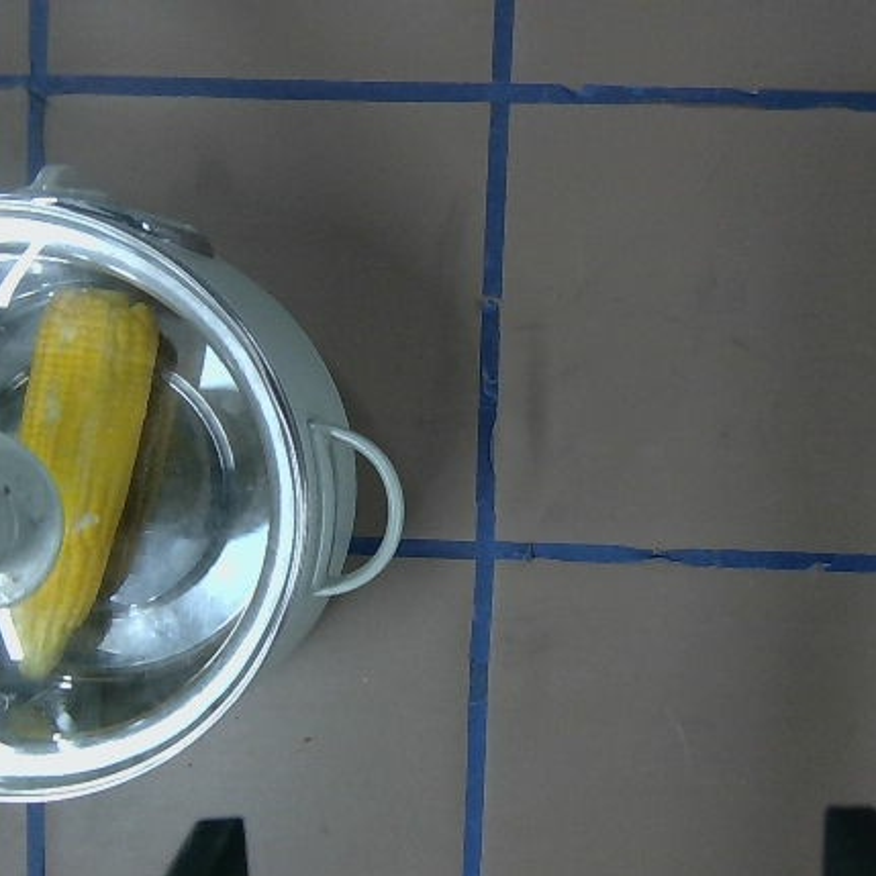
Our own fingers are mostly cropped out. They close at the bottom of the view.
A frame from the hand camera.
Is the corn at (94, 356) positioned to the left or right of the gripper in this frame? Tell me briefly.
Should be left.
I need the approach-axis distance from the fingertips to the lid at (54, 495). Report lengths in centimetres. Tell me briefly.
19.7 centimetres in the pointing direction.
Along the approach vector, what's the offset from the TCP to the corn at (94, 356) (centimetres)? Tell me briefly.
26.0 centimetres or so.
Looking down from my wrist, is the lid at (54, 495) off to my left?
yep
